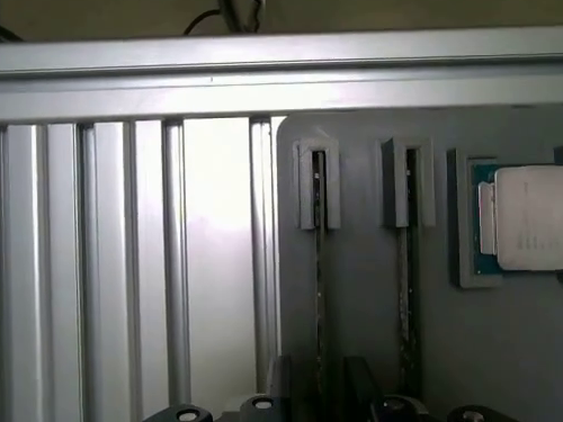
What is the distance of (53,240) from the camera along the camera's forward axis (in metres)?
0.205

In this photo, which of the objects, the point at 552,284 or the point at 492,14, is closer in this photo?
the point at 552,284

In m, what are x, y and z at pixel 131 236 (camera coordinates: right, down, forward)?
(-0.069, 0.012, 0.205)

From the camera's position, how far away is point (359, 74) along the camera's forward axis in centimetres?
20.3

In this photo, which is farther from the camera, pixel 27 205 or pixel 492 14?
pixel 492 14

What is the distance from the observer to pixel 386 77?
20.3 cm

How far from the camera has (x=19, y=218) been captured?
204 millimetres

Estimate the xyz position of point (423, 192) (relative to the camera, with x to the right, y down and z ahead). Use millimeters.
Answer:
(54, -7, 167)

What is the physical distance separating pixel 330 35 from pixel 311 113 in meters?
0.037

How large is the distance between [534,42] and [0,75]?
0.813 feet

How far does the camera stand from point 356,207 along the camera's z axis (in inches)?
7.50

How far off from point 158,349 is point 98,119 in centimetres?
10.9

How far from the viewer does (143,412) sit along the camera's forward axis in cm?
20.3

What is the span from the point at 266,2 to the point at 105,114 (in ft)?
3.210

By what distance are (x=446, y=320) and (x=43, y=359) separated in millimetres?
182

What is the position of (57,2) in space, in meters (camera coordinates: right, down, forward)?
(-0.541, -0.505, 1.059)

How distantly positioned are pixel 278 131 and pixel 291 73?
30 mm

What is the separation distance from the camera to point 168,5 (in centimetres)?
105.2

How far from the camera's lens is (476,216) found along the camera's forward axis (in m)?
0.179

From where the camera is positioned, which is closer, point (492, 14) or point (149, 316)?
point (149, 316)

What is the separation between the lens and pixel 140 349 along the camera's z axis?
0.204 m
